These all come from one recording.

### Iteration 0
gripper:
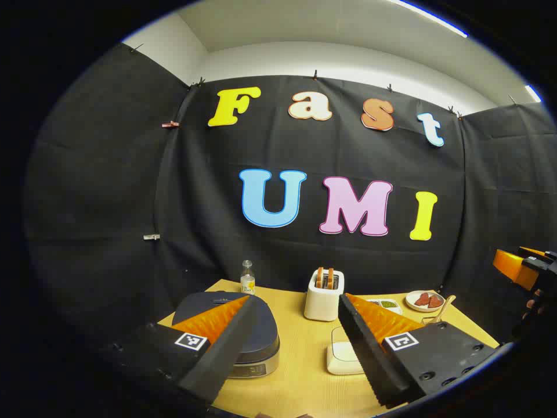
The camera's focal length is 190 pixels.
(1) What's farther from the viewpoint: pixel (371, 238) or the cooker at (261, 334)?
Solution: pixel (371, 238)
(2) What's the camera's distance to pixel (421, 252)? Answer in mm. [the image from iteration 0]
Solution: 735 mm
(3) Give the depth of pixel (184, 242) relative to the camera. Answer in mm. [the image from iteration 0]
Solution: 889 mm

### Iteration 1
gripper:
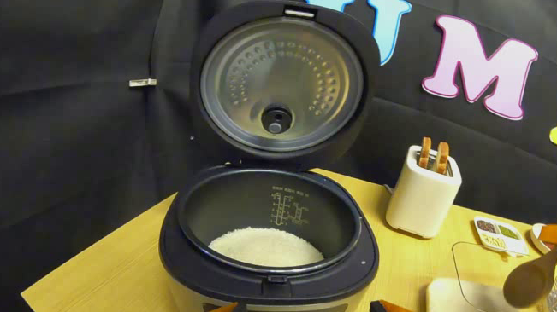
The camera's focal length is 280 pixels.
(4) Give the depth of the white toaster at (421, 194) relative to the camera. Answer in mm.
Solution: 470 mm
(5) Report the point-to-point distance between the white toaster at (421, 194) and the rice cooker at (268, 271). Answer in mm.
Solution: 397 mm
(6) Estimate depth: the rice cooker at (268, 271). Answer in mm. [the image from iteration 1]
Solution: 196 mm
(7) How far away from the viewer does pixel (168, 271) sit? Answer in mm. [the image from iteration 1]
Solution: 195 mm
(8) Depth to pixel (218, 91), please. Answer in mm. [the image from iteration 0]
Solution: 924 mm
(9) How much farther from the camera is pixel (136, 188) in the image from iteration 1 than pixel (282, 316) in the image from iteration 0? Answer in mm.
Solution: 339 mm
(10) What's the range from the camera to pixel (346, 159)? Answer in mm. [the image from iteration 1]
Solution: 792 mm
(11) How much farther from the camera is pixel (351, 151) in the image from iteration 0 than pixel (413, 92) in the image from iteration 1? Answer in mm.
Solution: 127 mm
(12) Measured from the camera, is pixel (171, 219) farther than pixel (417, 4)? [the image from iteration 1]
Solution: no
